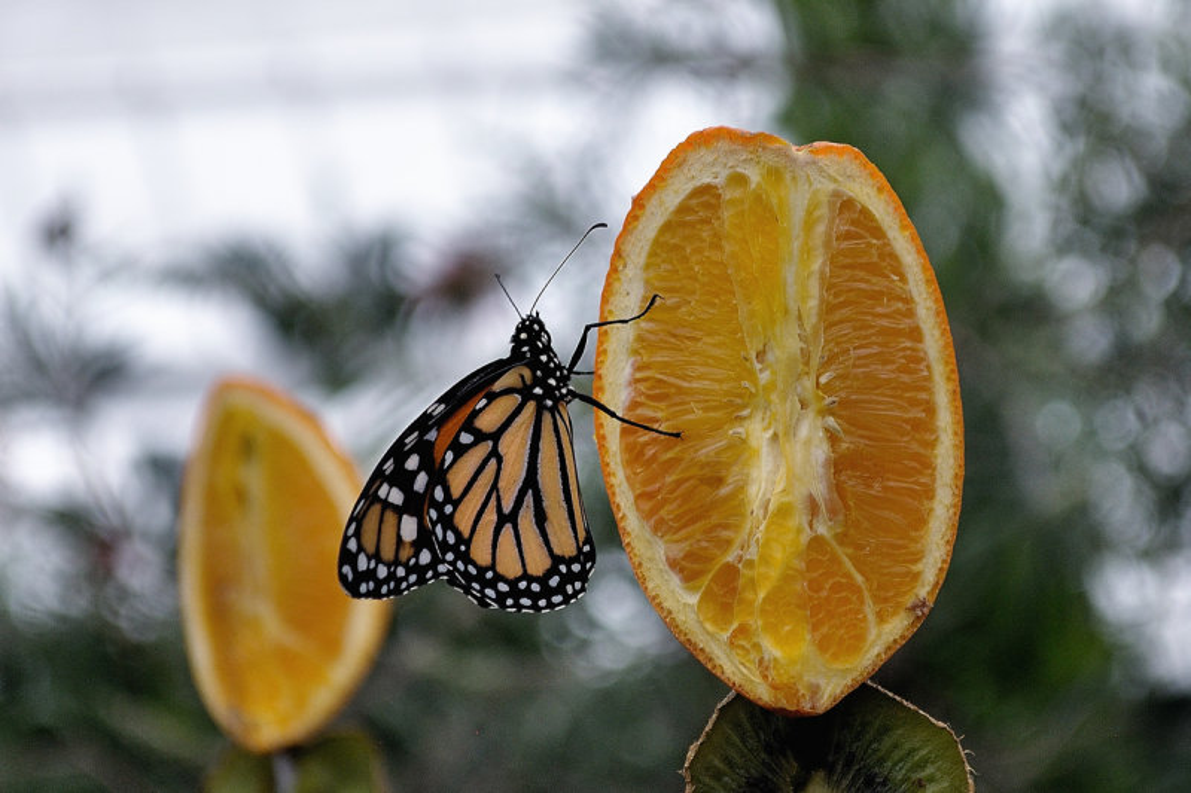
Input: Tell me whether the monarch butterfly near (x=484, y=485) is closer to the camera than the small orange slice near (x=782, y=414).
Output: no
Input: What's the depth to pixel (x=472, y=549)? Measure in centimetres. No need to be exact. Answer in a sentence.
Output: Pixel (x=472, y=549) is at a depth of 28 centimetres.
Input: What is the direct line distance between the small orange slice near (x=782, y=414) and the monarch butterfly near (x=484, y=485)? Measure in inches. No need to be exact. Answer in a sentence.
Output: From the small orange slice near (x=782, y=414) to the monarch butterfly near (x=484, y=485) it is 4 inches.
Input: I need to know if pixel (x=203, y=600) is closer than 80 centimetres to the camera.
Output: yes
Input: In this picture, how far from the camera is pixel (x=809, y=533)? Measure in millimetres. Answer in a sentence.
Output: Measured from the camera, pixel (x=809, y=533) is 208 millimetres away.
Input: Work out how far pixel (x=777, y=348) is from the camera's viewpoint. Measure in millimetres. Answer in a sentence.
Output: The range from the camera to pixel (x=777, y=348) is 206 millimetres.
